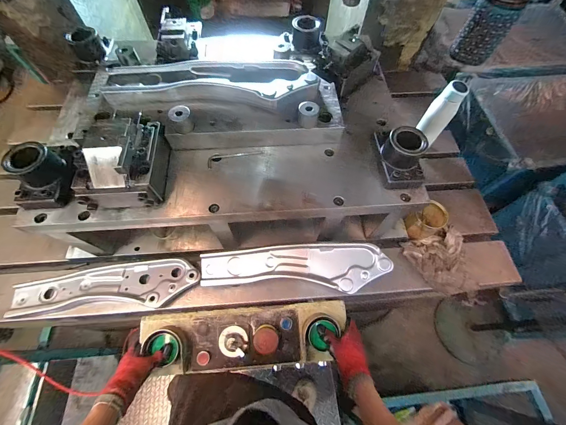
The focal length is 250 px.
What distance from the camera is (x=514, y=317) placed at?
147.2 centimetres

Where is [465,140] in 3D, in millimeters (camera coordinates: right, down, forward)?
(1371, -543, 1893)

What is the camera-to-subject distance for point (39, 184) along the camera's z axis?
45.5cm

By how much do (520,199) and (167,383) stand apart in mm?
2070

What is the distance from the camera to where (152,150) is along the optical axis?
0.452 m

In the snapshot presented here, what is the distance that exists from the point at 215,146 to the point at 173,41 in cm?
27.8

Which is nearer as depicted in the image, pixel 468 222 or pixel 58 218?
pixel 58 218

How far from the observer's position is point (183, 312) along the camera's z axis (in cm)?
61.6

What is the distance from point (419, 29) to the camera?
88.5cm

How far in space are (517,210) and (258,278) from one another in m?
1.846

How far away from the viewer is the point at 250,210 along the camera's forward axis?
1.597 ft

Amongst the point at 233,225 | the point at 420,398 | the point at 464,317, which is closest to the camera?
the point at 233,225

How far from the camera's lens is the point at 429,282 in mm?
643

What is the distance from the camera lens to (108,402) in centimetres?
44.3

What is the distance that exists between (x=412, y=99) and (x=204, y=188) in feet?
2.519

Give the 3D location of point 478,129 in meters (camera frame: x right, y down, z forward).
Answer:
(1.395, -0.596, 1.800)

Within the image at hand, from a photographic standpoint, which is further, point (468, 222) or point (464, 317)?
point (464, 317)

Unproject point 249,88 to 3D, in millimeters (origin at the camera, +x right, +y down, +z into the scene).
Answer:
(-68, -253, 514)

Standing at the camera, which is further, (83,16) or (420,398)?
(420,398)

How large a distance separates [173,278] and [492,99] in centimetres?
224.5

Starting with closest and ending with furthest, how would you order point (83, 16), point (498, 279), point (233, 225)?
point (233, 225) → point (498, 279) → point (83, 16)

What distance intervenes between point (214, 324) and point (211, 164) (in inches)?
15.03

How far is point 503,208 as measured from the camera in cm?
169.4
